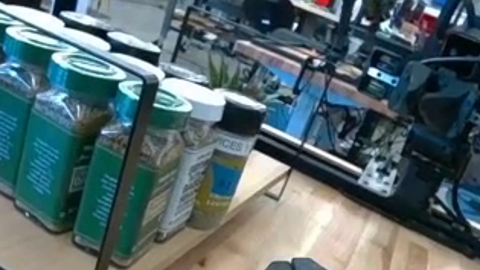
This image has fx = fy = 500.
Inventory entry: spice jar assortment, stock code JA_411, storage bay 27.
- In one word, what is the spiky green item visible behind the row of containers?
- Plant
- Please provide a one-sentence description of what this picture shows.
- Several spice jars stand in a row on a wooden shelf with a thin black frame, above a wooden surface, with a cluttered workspace and dark equipment in the background.
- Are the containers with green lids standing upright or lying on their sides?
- Standing upright
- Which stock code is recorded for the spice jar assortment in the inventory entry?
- JA_411
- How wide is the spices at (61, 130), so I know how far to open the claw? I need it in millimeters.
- Width-wise, the spices at (61, 130) comes in at 42 mm.
